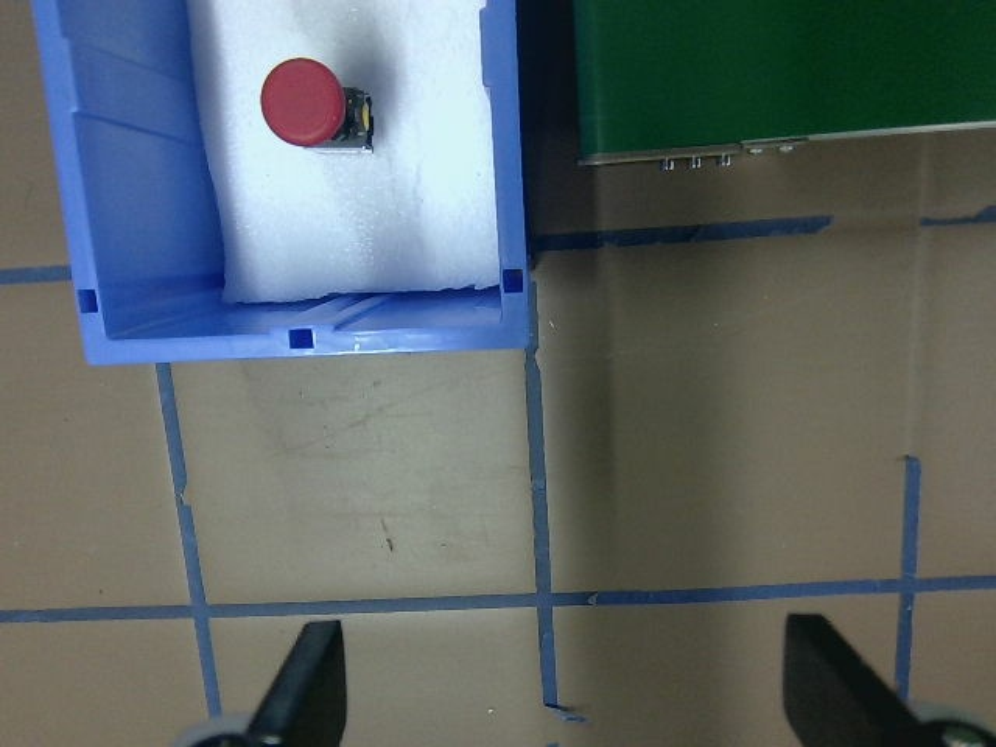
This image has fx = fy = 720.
[request] fingertips to the red cap at pixel x=302, y=100, forward component along the gripper's axis only? Reply in plain English.
[reply] The approach depth from the fingertips to the red cap at pixel x=302, y=100 is about 18.5 cm.
[request] In the gripper frame, what is the left/right and up/down move toward the red cap at pixel x=302, y=100? Reply in plain English.
[reply] Pointing the fingers straight at the red cap at pixel x=302, y=100 calls for a shift of 10.4 cm to the left and 16.3 cm up.
[request] What's the offset between my fingertips and the blue bin at pixel x=147, y=256, per axis of my own frame? Reply in plain English.
[reply] The arm brings its fingertips to the blue bin at pixel x=147, y=256 by translating the gripper 19.1 cm to the left, 9.4 cm up and 21.0 cm forward.
